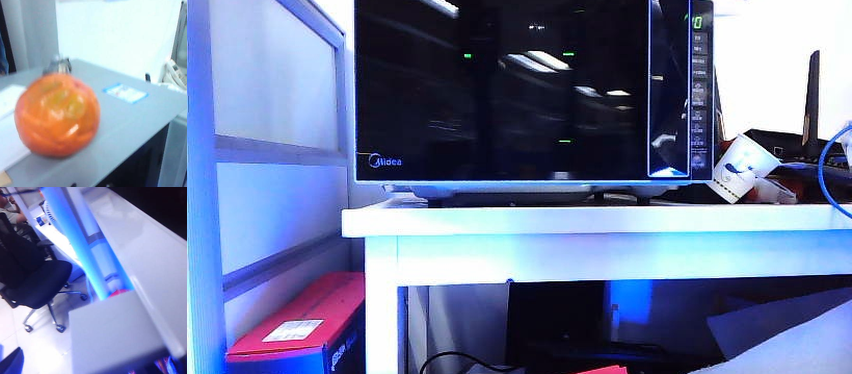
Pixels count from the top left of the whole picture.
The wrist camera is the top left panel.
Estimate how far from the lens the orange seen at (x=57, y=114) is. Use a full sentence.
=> The camera sees the orange seen at (x=57, y=114) at a depth of 17.4 centimeters.
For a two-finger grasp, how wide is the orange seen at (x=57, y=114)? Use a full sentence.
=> Edge to edge, the orange seen at (x=57, y=114) spans 7.2 centimeters.
